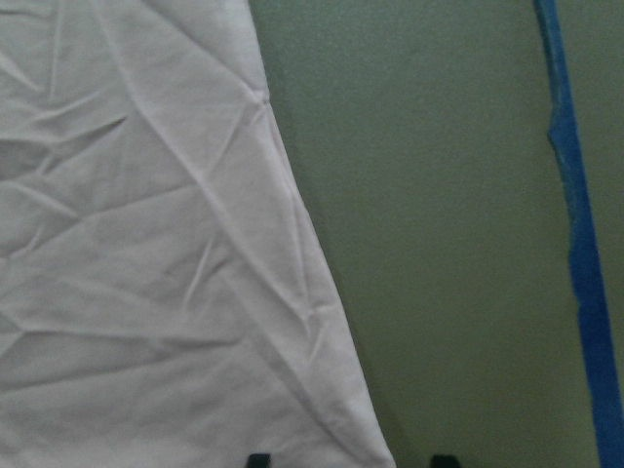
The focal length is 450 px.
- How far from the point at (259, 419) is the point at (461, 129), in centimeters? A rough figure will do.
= 11
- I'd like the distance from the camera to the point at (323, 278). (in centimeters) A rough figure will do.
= 15
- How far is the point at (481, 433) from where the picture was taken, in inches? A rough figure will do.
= 6
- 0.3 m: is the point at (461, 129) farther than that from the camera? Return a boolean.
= false
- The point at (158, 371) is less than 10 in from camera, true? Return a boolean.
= true
